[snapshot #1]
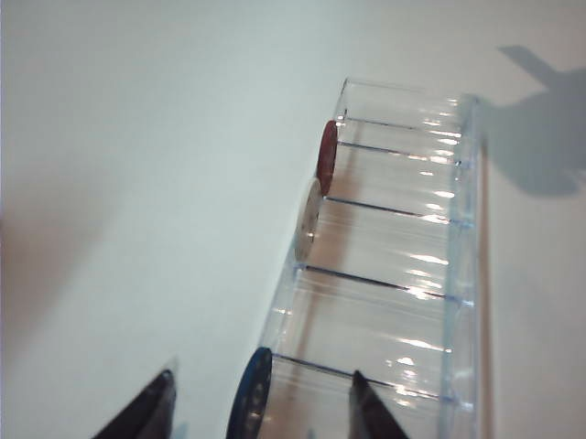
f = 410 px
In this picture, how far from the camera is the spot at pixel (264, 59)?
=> Approximately 11.8 inches.
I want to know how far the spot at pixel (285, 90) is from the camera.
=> Approximately 11.0 inches.
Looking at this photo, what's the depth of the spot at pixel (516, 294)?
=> Approximately 7.3 inches.
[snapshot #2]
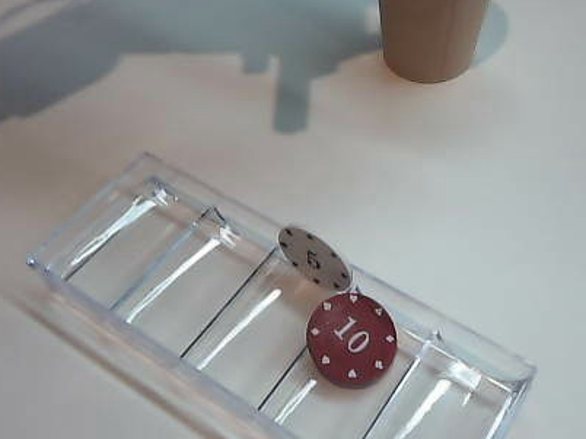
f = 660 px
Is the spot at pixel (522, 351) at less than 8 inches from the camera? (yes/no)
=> No.
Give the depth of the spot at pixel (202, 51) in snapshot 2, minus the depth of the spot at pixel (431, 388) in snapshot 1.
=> 9.7 inches.
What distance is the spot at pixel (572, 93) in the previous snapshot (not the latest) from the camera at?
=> Approximately 10.7 inches.
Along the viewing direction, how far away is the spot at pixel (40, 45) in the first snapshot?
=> Approximately 12.4 inches.
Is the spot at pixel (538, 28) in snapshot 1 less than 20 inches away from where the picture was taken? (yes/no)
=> Yes.
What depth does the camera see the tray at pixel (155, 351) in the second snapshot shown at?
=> Approximately 11.5 inches.
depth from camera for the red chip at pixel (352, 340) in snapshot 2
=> Approximately 10.7 inches.
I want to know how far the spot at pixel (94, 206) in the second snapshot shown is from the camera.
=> Approximately 13.6 inches.
